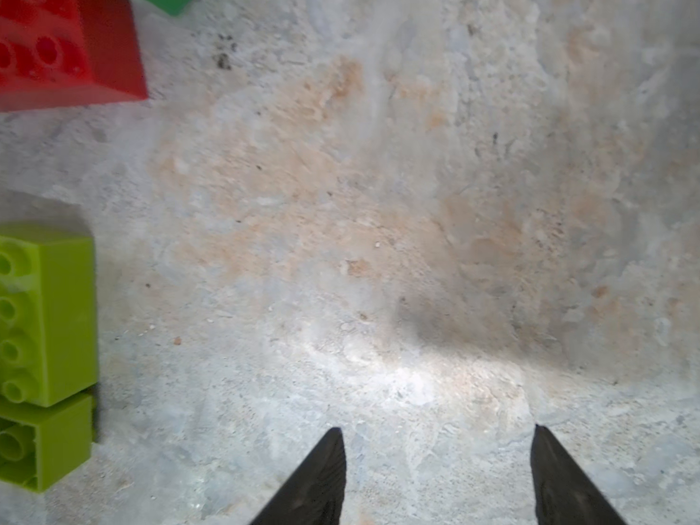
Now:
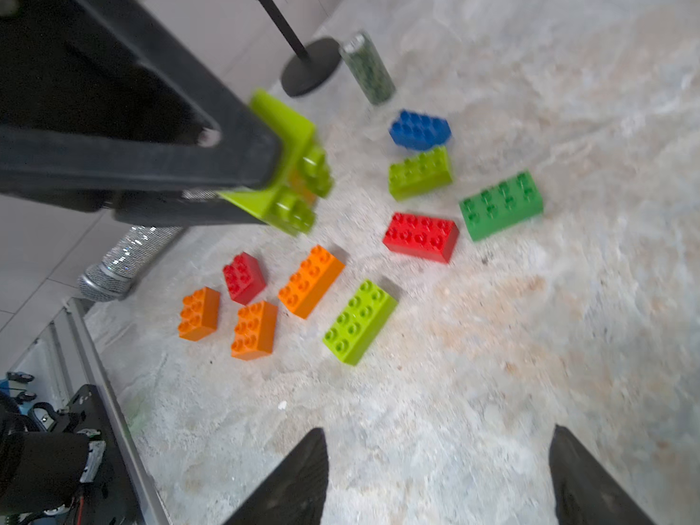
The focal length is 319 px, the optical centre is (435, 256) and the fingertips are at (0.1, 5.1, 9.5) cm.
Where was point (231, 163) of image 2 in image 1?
out of view
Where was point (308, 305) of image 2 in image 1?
out of view
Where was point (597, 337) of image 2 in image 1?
[484, 156]
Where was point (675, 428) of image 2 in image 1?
[616, 260]
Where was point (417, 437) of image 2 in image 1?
[262, 423]
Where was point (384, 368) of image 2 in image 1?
[153, 352]
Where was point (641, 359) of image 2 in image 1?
[559, 169]
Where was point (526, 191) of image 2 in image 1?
out of view
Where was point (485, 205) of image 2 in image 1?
out of view
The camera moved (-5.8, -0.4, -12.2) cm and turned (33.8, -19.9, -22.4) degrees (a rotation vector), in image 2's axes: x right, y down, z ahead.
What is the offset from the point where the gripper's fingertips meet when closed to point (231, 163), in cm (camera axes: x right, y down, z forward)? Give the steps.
Same point in image 1: out of view, so can't triangulate
Depth ≈ 9.2 cm
Right of the camera ≈ -5.9 cm
Down from the camera ≈ -2.5 cm
Offset = (right, down, depth) − fingertips = (-5.9, -2.5, 9.2) − (0.1, 5.1, 9.5) = (-6.0, -7.6, -0.3) cm
Would closing now pinch that exact spot? no
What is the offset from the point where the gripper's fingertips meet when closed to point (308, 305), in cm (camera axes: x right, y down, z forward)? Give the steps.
Same point in image 1: out of view, so can't triangulate
Depth ≈ 32.2 cm
Right of the camera ≈ -12.8 cm
Down from the camera ≈ 4.6 cm
Offset = (right, down, depth) − fingertips = (-12.8, 4.6, 32.2) − (0.1, 5.1, 9.5) = (-12.9, -0.5, 22.7) cm
Would closing now pinch that exact spot? no
